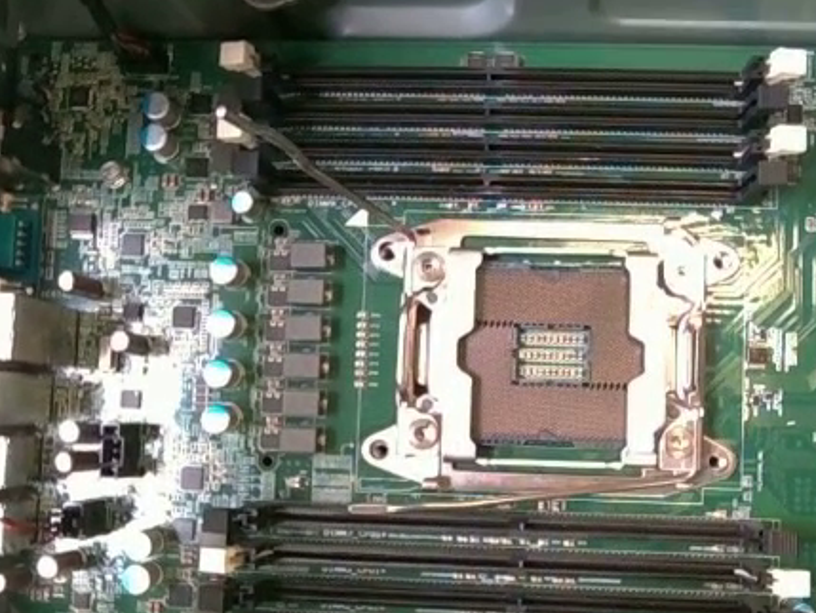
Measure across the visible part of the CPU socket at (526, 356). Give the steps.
Physical span ≈ 8.3 cm
Opposite edges: (398, 356), (700, 356)
Apparent span = 700 - 398 = 302 px
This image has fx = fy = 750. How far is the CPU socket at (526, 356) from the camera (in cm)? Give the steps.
Depth = focal length * physical span / apparent span = 750 * 8.3 / 302 = 20.6 cm
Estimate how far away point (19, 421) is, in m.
0.203
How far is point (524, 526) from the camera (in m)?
0.206
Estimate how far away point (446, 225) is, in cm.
21.2
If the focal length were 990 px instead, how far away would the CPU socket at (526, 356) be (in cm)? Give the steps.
Depth = focal length * physical span / apparent span = 990 * 8.3 / 302 = 27.2 cm
